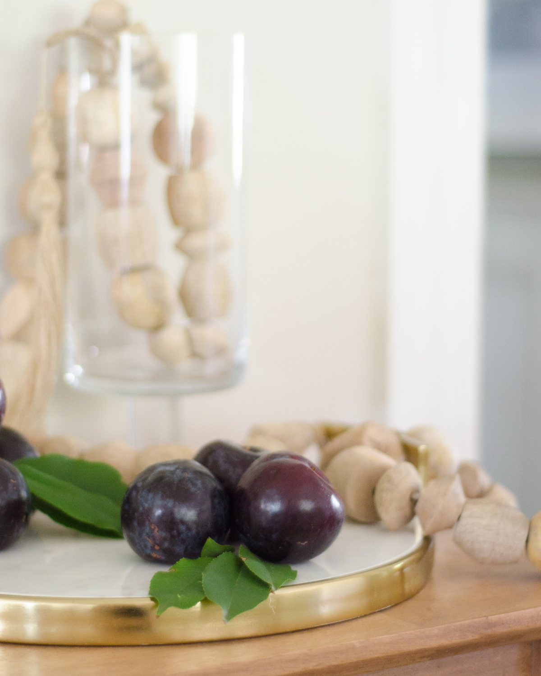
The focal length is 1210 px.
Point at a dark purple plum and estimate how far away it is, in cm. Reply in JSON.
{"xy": [286, 509], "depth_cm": 55.4}
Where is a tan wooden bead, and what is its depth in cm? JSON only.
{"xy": [358, 479], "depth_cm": 66.1}
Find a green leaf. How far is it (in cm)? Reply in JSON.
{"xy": [80, 474], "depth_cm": 64.4}
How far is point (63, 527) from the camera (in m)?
0.640
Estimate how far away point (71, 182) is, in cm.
83.4
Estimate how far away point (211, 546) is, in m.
0.560
